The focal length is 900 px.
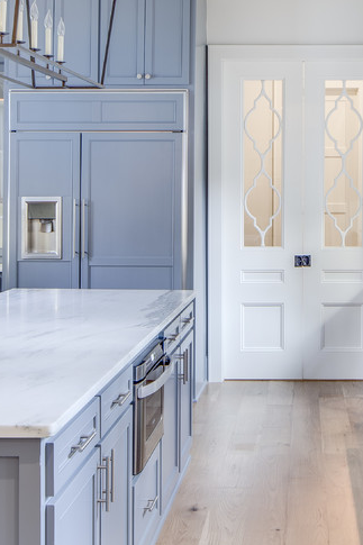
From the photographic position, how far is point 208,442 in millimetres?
4937

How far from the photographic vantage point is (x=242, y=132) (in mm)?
6330

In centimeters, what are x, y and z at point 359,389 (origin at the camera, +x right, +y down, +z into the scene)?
(122, 80, 616)

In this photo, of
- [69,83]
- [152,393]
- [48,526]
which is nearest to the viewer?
[48,526]

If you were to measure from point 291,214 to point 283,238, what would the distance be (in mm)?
183

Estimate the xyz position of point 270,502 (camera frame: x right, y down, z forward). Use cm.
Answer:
(39, 102, 397)

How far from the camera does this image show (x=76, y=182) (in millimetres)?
5686

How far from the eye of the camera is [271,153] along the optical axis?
20.8 feet

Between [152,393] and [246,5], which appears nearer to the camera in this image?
[152,393]

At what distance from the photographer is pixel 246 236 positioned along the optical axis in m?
6.40

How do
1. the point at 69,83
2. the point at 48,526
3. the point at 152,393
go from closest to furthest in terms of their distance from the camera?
the point at 48,526, the point at 152,393, the point at 69,83

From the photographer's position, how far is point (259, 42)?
6285 mm

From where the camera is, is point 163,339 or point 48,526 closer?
point 48,526

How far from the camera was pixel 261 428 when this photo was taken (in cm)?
521

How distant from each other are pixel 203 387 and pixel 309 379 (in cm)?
80

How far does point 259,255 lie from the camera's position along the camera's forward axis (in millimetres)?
6383

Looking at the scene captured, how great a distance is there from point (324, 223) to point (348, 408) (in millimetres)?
1388

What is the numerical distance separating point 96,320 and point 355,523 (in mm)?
1375

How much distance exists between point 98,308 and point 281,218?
2808 millimetres

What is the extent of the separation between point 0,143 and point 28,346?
3.48 meters

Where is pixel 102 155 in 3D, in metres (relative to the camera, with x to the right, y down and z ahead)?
(-0.49, -0.73, 5.64)

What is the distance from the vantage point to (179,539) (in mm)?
3546

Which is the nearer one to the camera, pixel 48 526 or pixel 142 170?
pixel 48 526
